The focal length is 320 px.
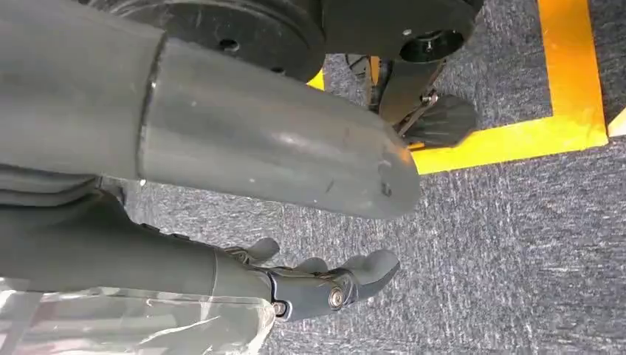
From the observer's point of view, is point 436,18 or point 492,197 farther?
point 492,197

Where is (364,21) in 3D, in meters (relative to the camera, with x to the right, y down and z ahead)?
(0.032, -0.101, 0.203)

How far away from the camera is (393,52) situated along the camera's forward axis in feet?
0.806

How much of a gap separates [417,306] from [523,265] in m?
0.187

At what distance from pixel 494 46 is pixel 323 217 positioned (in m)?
0.452

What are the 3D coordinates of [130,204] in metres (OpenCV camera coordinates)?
(-0.617, 0.083, 1.069)

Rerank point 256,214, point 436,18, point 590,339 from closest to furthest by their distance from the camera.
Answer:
point 436,18 → point 590,339 → point 256,214

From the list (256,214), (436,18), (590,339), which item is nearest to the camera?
(436,18)

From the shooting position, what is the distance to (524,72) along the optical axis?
1.711 feet

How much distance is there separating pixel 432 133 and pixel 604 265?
309 mm

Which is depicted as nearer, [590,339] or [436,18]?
[436,18]

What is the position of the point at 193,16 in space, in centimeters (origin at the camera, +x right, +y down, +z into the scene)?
(-4.7, -6.4, 12.4)

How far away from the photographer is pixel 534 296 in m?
0.487

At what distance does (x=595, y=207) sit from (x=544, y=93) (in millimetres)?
188

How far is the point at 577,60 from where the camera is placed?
19.19 inches

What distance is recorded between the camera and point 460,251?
1.797ft

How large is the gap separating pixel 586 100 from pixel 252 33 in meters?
0.558

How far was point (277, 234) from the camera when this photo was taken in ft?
2.464

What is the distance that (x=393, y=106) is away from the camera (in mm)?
393

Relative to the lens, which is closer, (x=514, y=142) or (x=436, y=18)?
(x=436, y=18)

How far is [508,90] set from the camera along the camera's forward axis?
0.530 m

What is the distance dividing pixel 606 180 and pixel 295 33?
539mm

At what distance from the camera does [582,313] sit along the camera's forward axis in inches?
18.02
